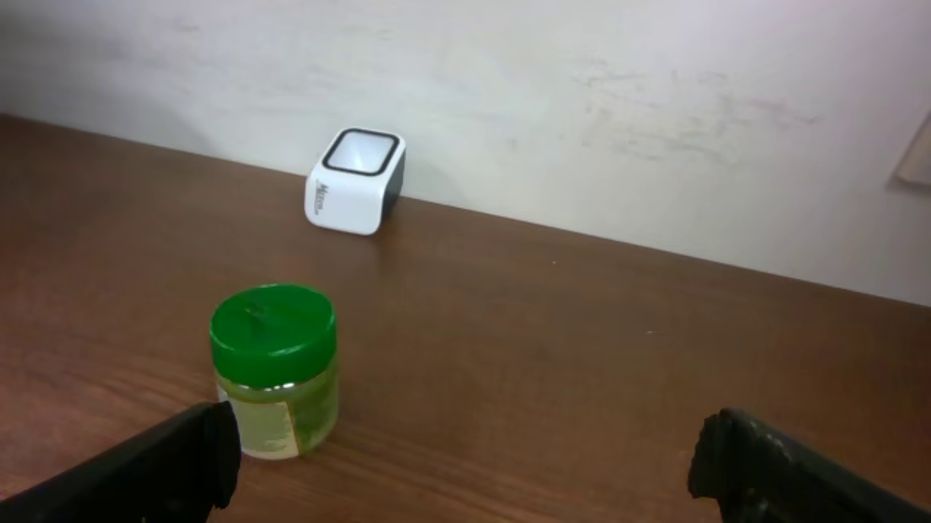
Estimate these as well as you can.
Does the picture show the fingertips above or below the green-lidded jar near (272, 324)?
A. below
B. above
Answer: A.
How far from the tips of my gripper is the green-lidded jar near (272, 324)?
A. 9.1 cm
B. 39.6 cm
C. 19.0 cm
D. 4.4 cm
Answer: C.
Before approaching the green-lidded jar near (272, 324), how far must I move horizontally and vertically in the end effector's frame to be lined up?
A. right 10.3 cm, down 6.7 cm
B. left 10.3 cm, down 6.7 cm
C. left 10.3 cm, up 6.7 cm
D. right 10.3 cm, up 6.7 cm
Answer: B.
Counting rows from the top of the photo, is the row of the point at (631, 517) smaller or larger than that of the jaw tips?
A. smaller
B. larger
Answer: B.
